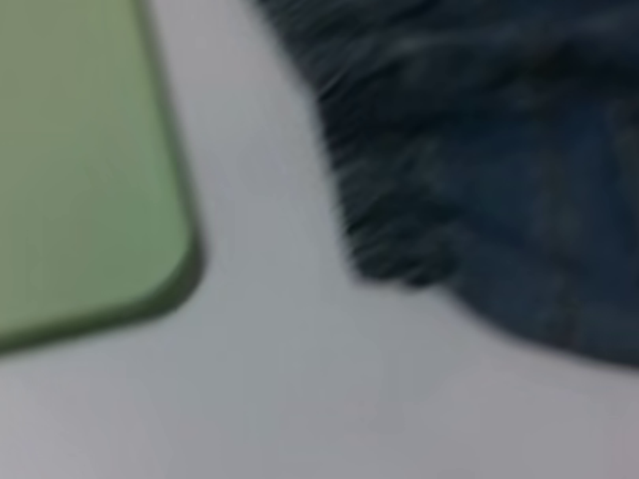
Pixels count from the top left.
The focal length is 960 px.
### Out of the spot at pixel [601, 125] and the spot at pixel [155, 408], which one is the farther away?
Between the spot at pixel [601, 125] and the spot at pixel [155, 408], the object deeper in the scene is the spot at pixel [601, 125].

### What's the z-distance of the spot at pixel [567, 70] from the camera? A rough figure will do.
The z-distance from the camera to the spot at pixel [567, 70] is 46 cm.

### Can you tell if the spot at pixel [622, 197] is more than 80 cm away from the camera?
No.

